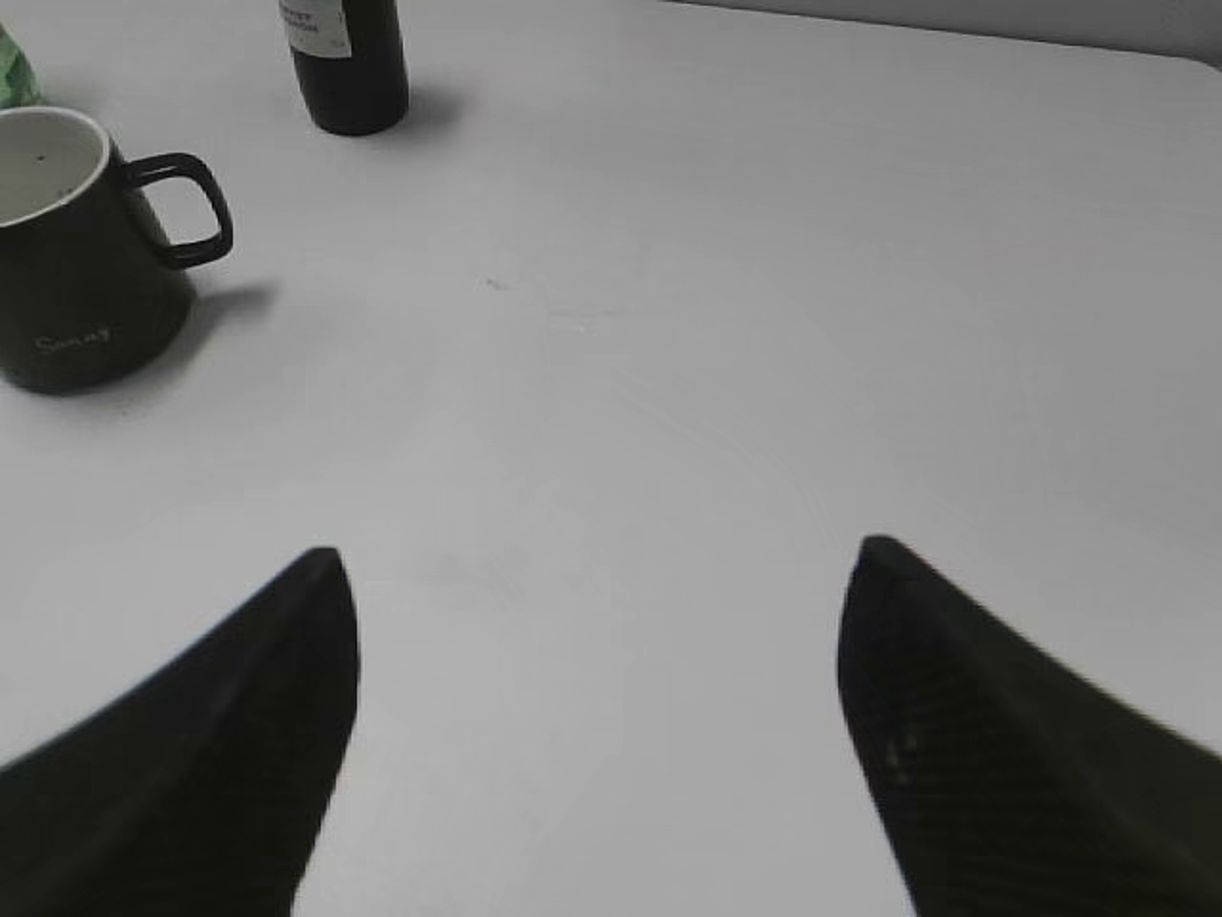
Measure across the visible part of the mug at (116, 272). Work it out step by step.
Actual span ≈ 9.7 cm
Endpoints: (116, 146), (116, 379)
Apparent span = 379 - 146 = 233 px
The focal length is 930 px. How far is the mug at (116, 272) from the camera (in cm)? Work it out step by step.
Distance = focal length × actual span / apparent span = 930 × 9.7 / 233 = 38.7 cm
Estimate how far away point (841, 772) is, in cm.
31.1
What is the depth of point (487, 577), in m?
0.354
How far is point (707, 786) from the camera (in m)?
0.307
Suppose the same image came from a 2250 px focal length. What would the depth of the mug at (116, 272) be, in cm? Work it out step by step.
Distance = focal length × actual span / apparent span = 2250 × 9.7 / 233 = 93.7 cm
